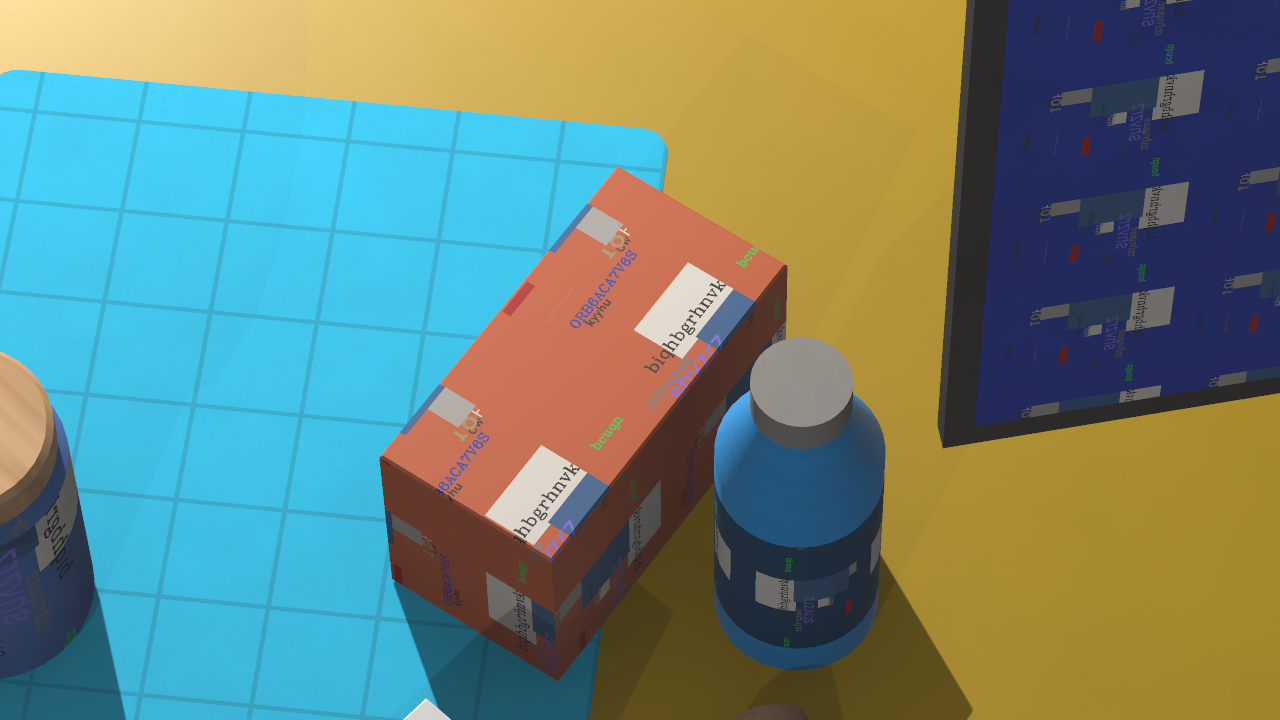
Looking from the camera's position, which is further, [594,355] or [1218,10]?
[594,355]

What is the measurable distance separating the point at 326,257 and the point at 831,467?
0.779ft

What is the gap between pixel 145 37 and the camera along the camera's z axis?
1.860m

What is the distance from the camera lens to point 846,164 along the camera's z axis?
183.2 centimetres

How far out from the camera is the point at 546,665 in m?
1.734

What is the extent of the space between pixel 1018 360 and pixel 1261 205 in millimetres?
93

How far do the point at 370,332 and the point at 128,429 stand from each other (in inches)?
3.28

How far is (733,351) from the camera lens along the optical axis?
1.719 metres

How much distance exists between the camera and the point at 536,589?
1.693 metres

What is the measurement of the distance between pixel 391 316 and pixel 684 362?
0.453ft

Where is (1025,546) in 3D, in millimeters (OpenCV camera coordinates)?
(120, 58, 1761)

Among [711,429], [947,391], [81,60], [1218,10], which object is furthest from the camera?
[81,60]

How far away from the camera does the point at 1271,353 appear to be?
164.6 cm

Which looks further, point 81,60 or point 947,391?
point 81,60

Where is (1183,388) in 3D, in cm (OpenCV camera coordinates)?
(15.9, 0.8, 165.4)

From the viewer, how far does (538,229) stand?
1.821m

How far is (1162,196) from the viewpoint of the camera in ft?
5.110
